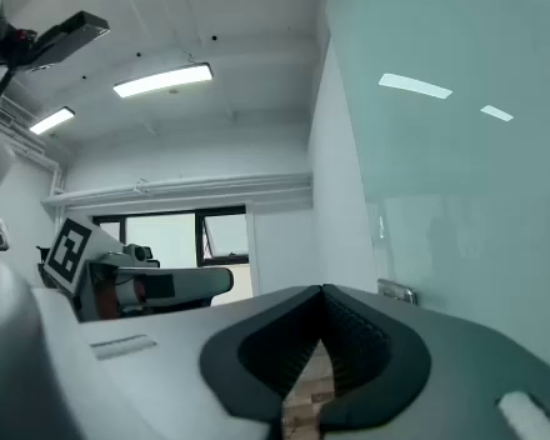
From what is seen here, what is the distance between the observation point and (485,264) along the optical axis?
0.539ft

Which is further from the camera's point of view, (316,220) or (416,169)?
(316,220)

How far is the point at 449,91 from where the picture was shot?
0.553 feet

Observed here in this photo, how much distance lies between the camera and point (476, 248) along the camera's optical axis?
17.9 cm

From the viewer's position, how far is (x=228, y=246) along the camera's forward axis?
114.89 inches

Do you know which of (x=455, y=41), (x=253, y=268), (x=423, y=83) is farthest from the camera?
(x=253, y=268)

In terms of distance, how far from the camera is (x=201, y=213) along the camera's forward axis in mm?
2942

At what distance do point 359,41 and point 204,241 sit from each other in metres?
2.99

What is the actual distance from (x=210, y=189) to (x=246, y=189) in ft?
1.73

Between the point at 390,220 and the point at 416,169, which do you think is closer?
the point at 416,169

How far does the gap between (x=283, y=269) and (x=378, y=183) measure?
2.28 m

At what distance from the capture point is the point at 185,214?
9.737ft

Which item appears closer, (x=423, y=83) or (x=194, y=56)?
(x=423, y=83)

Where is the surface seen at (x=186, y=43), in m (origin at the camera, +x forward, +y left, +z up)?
(1.557, 1.122, 1.886)

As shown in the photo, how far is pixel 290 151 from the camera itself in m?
2.61

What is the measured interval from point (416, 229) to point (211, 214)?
9.509 ft

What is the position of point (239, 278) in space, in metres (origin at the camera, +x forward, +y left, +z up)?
(2.814, 0.533, -0.851)

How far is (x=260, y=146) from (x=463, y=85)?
2.72 metres

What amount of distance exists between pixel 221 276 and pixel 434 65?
44.2 cm

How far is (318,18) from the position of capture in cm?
120.8

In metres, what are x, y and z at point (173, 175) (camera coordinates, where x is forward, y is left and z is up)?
(2.775, 1.571, 0.628)

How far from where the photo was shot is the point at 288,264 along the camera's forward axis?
2592mm

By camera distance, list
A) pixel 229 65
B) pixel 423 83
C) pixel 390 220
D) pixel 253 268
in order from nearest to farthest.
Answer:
pixel 423 83
pixel 390 220
pixel 229 65
pixel 253 268
